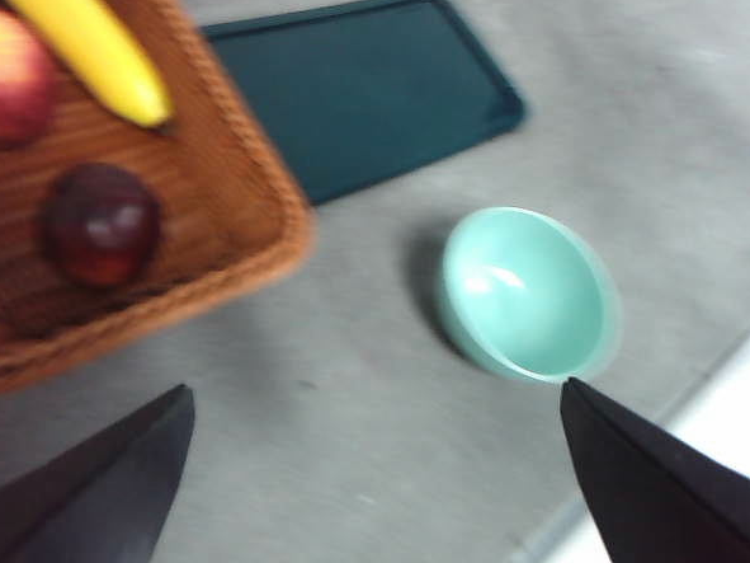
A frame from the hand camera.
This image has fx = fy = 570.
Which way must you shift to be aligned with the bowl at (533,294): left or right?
right

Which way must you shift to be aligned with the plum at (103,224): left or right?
left

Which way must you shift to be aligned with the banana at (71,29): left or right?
left

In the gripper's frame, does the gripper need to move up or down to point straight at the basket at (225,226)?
down

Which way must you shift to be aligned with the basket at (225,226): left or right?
left

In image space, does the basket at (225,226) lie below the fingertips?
no

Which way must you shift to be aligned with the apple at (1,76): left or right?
left

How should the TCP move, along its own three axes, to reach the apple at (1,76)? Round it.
0.19 meters to the left, then 0.05 meters up, then 0.20 meters forward

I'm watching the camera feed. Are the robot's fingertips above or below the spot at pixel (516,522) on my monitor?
above

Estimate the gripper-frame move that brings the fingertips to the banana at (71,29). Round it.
0.18 meters to the left, then 0.08 meters up, then 0.26 meters forward

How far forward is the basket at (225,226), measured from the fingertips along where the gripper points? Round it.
about 0.24 meters

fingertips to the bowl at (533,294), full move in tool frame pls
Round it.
0.11 meters to the right, then 0.11 meters down, then 0.29 meters forward

